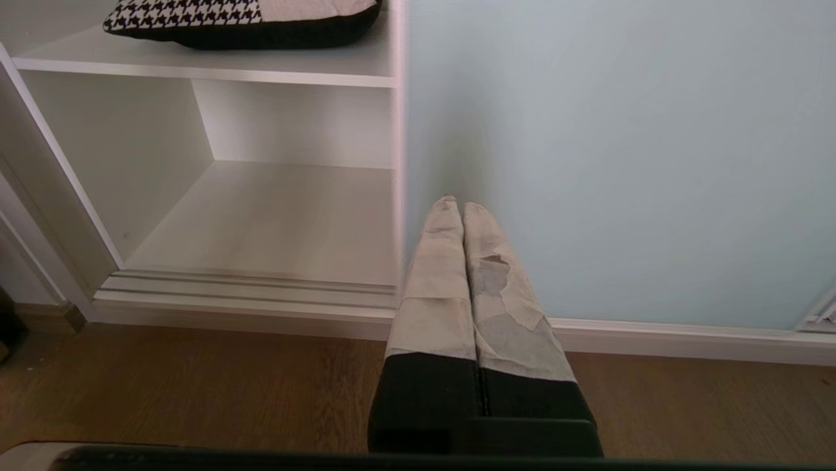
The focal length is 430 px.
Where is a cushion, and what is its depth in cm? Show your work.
Position in the image: (201, 23)
Edges: (103, 24), (371, 24)
Size in pixels = 371 - 103 = 268 px
Physical size: about 39.9 cm
Distance from the camera = focal length * physical size / size in pixels = 430 * 39.9 / 268 = 64.0 cm
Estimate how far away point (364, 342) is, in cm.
86.4
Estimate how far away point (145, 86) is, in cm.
92.1
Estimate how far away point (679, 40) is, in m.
0.493
